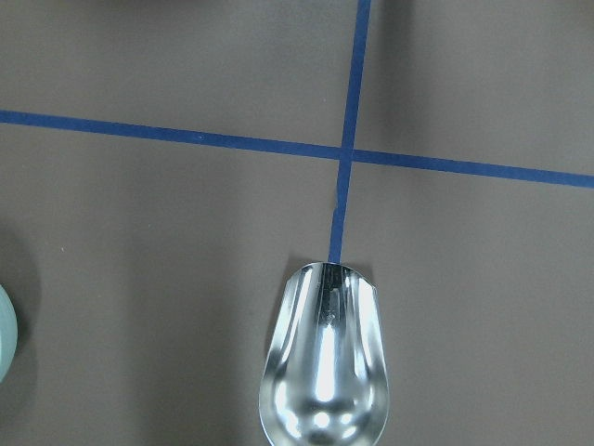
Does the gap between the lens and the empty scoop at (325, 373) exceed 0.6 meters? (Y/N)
N

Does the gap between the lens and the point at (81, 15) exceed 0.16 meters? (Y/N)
Y

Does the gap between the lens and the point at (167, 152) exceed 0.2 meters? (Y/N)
Y

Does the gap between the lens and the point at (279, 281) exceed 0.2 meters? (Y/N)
Y

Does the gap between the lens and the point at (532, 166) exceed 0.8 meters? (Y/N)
N

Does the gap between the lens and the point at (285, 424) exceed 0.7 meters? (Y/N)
N

